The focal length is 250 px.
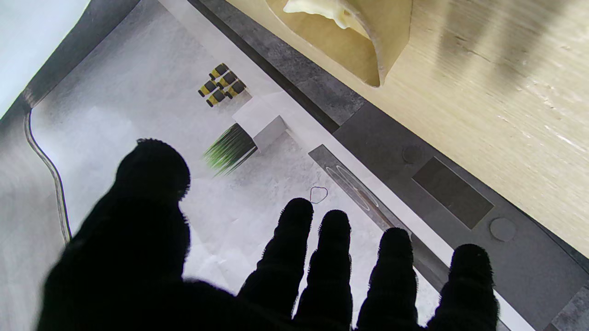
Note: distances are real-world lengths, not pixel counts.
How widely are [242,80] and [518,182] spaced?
535 millimetres

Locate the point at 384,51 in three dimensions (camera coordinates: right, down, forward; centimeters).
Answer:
(6.1, -8.3, 17.8)

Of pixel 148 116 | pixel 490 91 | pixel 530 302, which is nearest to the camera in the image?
pixel 490 91

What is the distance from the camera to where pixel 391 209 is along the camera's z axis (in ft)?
1.438

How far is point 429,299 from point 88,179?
32.23 inches

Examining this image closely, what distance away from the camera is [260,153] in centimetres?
52.9

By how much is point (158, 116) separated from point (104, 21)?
18.42 inches

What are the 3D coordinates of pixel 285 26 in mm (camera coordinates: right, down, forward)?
(-22, -221, 391)

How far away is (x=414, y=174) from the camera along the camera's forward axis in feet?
1.452

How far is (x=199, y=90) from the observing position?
0.612 metres

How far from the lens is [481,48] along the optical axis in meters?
0.154

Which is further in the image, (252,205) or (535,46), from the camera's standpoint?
(252,205)

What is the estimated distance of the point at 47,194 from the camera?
2.223 ft

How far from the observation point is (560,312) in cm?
35.0

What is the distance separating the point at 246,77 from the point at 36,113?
2.389 feet

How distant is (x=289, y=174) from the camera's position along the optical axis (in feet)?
1.642

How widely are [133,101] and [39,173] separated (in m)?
0.356

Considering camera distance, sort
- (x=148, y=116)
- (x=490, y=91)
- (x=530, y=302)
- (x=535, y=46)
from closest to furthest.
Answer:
(x=535, y=46), (x=490, y=91), (x=530, y=302), (x=148, y=116)

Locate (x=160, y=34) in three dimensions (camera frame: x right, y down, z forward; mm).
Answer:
(-386, -375, 696)

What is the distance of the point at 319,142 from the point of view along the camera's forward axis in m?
0.502

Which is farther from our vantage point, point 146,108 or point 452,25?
point 146,108

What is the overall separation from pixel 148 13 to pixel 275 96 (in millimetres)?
526

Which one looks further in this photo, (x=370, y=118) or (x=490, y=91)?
(x=370, y=118)
